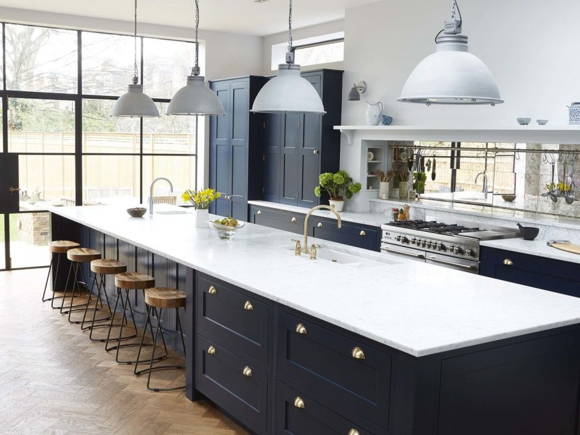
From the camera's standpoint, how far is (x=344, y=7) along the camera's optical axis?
715 centimetres

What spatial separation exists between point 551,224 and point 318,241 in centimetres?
205

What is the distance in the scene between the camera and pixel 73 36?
316 inches

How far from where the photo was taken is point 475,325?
2.71 metres

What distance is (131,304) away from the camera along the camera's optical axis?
5.83m

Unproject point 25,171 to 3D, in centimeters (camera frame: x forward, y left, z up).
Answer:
(797, 328, 57)

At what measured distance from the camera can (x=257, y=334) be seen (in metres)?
3.46

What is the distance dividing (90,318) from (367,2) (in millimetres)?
4310

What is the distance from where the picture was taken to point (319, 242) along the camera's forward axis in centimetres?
466

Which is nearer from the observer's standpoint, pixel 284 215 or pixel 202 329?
pixel 202 329

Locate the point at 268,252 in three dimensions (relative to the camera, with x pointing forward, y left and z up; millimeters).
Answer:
(4413, 148, -239)

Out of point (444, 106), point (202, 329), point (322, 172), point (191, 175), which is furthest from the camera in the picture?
point (191, 175)

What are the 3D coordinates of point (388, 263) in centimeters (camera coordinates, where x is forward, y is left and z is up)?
(416, -63, -29)

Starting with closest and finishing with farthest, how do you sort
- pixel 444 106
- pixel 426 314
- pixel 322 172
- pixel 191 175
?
pixel 426 314 → pixel 444 106 → pixel 322 172 → pixel 191 175

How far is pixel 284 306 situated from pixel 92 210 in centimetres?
416

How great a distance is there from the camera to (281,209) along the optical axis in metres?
7.78

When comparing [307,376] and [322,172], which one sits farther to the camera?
[322,172]

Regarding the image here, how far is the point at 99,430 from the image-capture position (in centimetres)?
373

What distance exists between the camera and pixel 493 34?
5.73m

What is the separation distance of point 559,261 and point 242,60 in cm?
579

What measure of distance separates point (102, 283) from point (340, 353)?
4098mm

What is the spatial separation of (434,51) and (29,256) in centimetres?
548

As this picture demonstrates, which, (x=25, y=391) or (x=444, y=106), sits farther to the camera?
(x=444, y=106)
